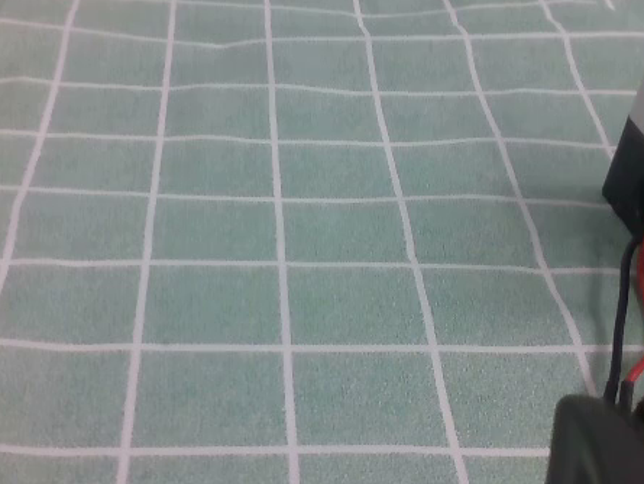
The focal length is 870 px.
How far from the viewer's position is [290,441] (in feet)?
0.828

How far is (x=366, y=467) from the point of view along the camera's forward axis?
24.8 cm

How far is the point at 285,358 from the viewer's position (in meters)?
0.276

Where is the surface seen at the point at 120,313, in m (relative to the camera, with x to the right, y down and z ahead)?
(-0.066, 0.024, 0.285)

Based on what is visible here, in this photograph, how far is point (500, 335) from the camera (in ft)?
0.955

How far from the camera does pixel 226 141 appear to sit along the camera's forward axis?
365 mm

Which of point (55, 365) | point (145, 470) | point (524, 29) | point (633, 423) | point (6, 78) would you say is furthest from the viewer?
point (524, 29)

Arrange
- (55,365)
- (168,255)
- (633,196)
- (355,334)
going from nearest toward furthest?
1. (55,365)
2. (355,334)
3. (168,255)
4. (633,196)

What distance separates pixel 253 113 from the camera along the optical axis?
0.381 m

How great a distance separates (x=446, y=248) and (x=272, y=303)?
0.232 ft

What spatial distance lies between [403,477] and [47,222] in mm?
160

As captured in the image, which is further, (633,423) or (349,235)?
(349,235)

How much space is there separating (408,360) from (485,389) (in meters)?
0.025

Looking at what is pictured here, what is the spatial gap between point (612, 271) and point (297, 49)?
7.37 inches

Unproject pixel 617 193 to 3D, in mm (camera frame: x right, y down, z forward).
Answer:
(114, -19, 347)

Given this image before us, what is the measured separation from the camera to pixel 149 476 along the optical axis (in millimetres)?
240

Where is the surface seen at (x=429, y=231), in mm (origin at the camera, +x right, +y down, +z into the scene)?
(40, -4, 330)

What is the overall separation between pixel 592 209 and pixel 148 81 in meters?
0.198

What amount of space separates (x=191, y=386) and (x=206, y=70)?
7.38 inches

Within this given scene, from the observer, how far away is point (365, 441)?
25.5cm

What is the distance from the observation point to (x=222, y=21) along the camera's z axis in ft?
1.450

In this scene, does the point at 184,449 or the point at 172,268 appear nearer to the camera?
the point at 184,449

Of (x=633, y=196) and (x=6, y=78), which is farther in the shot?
(x=6, y=78)
